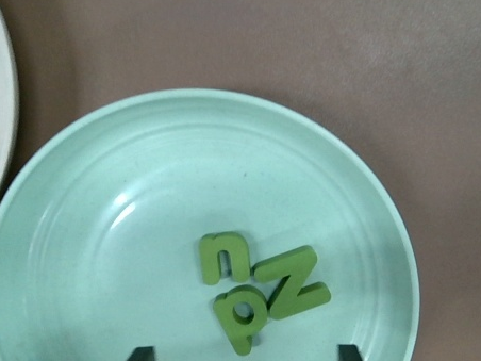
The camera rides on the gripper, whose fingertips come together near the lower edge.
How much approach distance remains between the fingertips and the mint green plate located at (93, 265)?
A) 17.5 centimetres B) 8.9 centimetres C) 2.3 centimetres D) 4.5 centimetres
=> D)
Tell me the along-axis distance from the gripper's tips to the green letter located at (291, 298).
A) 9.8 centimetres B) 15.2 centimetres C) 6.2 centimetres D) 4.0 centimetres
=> D)
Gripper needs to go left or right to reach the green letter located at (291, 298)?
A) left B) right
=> B)
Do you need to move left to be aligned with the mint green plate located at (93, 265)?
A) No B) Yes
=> B)
